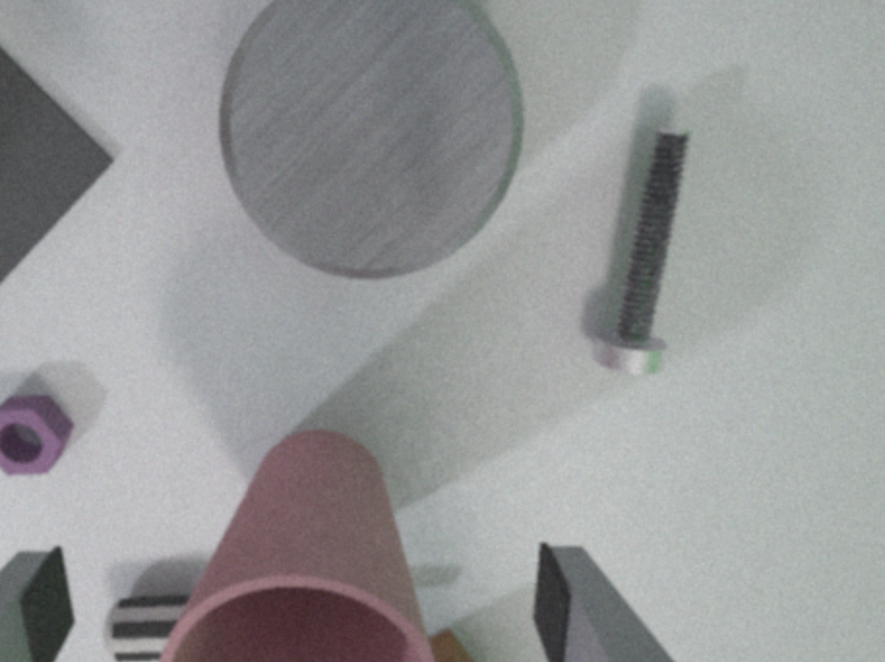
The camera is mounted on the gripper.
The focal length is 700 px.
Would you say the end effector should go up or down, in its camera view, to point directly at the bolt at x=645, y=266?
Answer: up
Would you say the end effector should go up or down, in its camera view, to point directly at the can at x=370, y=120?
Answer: up
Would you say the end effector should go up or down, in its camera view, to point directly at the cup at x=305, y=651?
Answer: down
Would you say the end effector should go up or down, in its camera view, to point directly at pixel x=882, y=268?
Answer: up
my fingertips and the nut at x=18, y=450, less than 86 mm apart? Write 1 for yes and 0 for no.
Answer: 0
